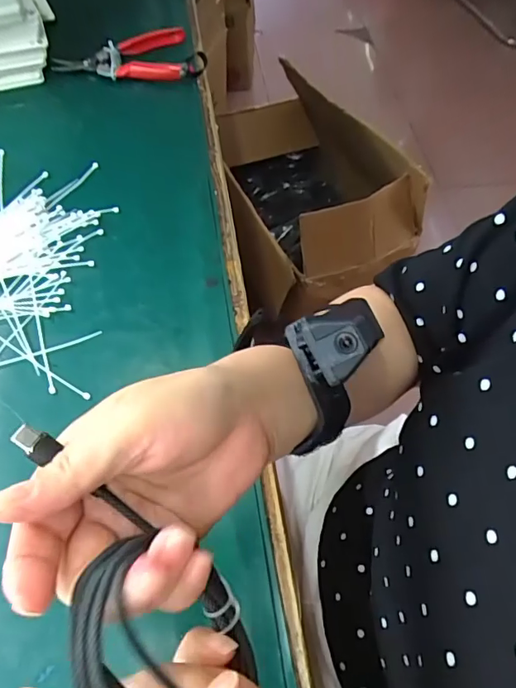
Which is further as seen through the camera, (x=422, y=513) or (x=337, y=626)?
(x=337, y=626)

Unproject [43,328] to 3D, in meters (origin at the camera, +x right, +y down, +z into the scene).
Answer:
(-0.175, -0.012, 0.406)

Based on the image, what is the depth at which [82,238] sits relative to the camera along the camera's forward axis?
0.454 metres

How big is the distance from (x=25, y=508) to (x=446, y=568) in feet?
0.644

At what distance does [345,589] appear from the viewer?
393 mm

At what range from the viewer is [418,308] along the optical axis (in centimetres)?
33.1

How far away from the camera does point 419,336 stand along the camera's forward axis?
0.339 meters

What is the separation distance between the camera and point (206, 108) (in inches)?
22.11

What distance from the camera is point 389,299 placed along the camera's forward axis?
354 millimetres

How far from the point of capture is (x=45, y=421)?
36.8 centimetres

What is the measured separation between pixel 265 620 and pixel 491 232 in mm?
263

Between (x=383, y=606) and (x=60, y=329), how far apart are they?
0.315 meters

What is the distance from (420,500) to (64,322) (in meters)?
0.303

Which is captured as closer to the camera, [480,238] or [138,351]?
[480,238]

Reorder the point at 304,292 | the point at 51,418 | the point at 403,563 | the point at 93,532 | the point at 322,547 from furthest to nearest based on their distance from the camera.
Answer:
the point at 304,292 → the point at 322,547 → the point at 51,418 → the point at 403,563 → the point at 93,532

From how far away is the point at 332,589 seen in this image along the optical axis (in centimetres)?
40.4

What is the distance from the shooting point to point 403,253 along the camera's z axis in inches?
43.69

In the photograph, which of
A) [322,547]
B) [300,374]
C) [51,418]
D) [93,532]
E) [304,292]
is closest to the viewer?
[93,532]

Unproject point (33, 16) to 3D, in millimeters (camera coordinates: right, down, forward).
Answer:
(-236, -345, 524)

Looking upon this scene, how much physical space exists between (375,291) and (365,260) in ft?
2.316

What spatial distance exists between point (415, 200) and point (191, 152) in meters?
0.680

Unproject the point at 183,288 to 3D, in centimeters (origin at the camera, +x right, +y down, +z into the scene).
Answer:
(-6.5, -4.8, 43.3)

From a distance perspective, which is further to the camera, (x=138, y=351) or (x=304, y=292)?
(x=304, y=292)
